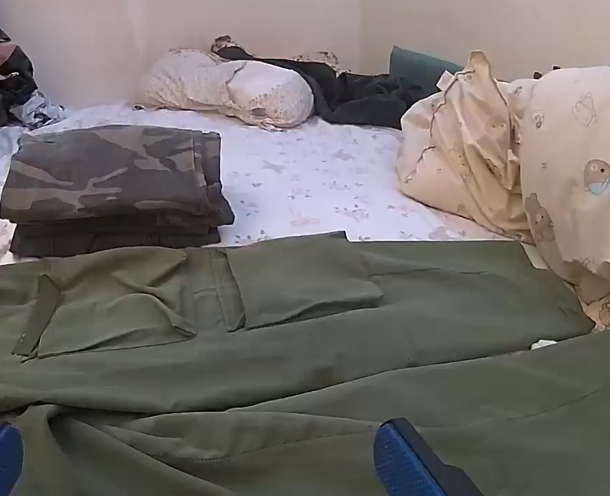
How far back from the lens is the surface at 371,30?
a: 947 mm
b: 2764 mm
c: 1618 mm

c

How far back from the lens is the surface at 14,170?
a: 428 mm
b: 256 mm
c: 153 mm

a

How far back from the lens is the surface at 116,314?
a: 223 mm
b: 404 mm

b

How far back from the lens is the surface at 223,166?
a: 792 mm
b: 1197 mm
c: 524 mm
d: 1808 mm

a

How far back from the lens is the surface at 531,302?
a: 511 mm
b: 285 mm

a

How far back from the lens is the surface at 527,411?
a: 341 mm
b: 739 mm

a

